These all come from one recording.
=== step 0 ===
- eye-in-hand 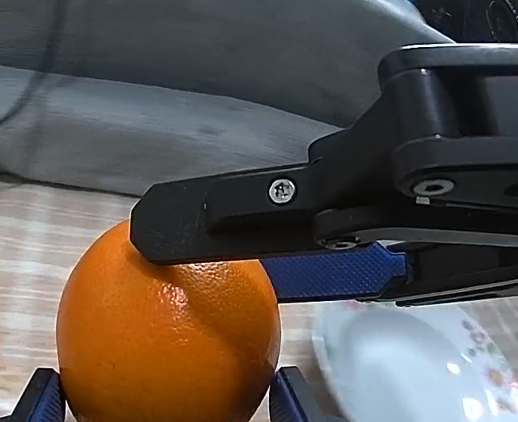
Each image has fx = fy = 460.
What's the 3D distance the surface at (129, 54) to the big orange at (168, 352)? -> 11.1 inches
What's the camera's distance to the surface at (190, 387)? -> 4.0 inches
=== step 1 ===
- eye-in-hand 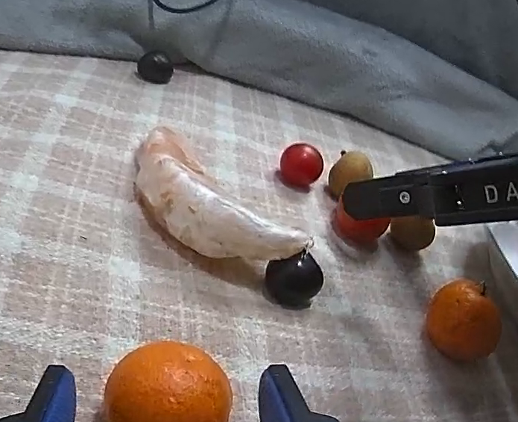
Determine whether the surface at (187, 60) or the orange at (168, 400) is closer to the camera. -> the orange at (168, 400)
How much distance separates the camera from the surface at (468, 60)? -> 16.4 inches
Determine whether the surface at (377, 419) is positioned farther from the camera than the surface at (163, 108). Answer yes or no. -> no
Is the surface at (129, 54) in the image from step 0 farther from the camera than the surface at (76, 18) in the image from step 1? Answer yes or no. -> yes
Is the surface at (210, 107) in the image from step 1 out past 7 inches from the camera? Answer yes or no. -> yes
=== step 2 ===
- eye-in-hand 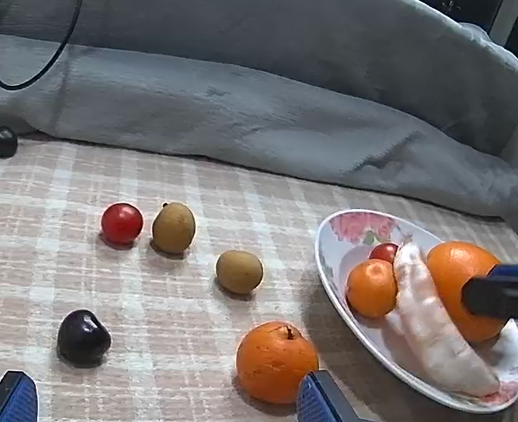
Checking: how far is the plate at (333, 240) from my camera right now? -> 12.1 inches
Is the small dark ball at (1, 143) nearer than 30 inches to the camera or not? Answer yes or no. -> yes
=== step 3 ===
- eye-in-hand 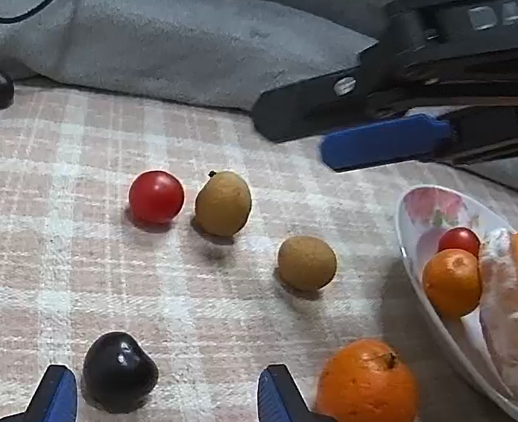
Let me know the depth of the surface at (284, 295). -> 8.2 inches
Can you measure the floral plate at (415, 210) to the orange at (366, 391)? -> 5.6 inches
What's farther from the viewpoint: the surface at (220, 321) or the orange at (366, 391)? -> the surface at (220, 321)
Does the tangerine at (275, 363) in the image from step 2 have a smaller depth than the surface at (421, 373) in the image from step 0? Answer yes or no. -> yes
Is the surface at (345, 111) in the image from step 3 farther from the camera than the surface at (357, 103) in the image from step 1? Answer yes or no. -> no
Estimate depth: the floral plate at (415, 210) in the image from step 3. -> 10.3 inches
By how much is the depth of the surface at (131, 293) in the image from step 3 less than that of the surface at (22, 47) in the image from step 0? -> 4.7 inches
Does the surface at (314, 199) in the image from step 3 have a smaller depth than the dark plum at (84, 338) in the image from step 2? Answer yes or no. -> no
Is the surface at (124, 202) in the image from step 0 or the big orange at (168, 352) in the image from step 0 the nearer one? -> the big orange at (168, 352) in the image from step 0
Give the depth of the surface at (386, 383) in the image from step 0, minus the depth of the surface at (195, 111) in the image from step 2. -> -3.1 inches
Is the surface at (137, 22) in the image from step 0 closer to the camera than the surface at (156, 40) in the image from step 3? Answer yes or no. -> no
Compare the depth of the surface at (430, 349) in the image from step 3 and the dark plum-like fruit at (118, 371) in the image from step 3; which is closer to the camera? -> the dark plum-like fruit at (118, 371) in the image from step 3
